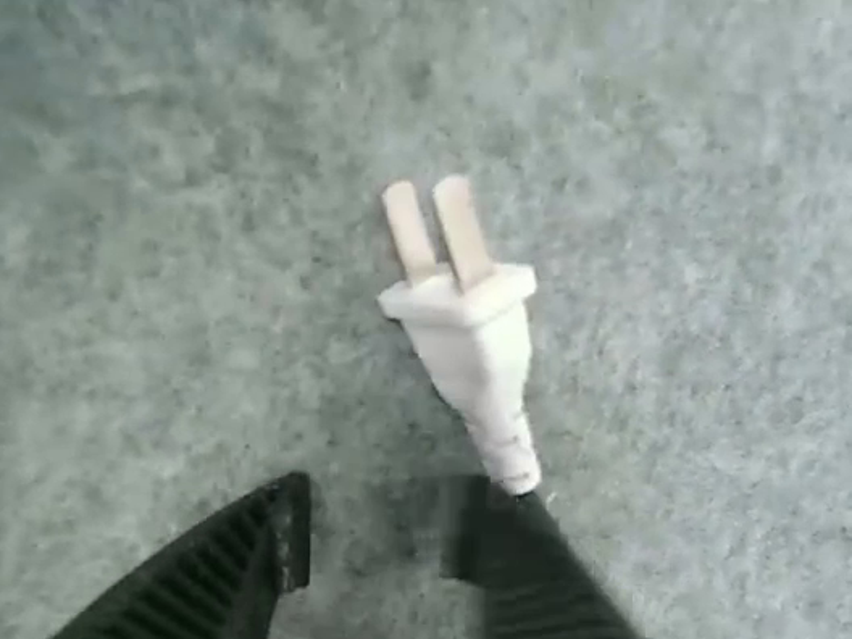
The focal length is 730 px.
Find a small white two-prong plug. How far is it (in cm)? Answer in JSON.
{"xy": [473, 338], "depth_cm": 10.6}
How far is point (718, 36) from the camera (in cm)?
13.3
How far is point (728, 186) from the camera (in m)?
0.140
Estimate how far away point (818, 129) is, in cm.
14.6
